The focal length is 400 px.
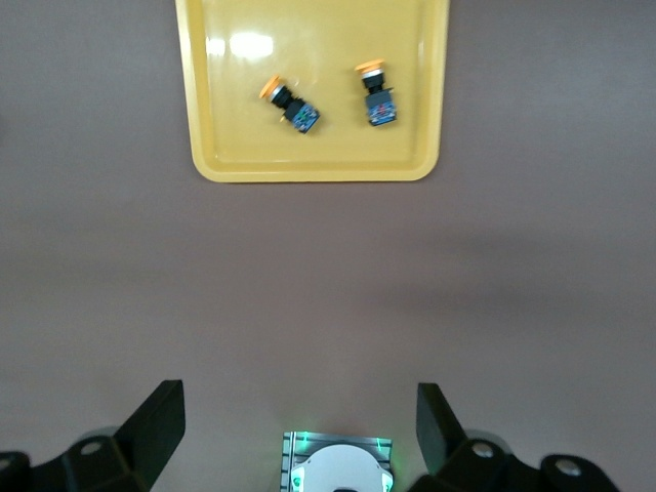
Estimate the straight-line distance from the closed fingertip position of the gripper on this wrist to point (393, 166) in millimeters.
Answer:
444

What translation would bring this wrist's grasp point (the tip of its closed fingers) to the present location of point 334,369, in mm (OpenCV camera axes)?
(18, 147, 507)

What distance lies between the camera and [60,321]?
650 millimetres

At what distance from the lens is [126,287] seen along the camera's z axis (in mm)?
630

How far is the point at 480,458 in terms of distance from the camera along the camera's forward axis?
0.101 meters

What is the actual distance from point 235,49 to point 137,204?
26.4 cm

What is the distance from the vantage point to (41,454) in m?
0.738

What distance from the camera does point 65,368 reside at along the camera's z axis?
0.679 m

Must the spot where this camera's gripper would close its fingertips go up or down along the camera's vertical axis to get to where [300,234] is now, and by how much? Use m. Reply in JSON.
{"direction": "up", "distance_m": 0.080}

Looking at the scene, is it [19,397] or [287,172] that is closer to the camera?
[287,172]

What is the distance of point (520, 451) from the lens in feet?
2.360

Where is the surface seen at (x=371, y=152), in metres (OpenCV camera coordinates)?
(0.058, -0.135, 0.562)

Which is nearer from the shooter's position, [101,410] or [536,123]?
[536,123]

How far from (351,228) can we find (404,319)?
175 mm

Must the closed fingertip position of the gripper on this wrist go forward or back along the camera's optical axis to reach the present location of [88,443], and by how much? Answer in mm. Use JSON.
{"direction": "back", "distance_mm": 57}

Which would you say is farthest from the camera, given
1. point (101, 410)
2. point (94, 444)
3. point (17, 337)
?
point (101, 410)

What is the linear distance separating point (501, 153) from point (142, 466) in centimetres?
56.8

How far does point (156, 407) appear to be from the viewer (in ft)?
0.417

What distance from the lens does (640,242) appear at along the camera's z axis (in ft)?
1.948

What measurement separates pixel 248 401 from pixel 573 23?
74.6 centimetres

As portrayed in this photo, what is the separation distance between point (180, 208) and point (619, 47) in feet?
2.094

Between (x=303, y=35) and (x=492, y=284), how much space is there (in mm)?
454

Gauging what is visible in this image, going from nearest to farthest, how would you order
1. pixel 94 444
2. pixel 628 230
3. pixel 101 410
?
pixel 94 444
pixel 628 230
pixel 101 410

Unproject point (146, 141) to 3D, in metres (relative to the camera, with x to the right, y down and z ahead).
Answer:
(-0.262, -0.150, 0.561)

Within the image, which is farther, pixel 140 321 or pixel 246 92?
pixel 140 321

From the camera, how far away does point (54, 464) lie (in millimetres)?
104

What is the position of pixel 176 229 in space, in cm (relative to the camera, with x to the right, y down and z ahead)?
(-23.3, -2.8, 59.9)
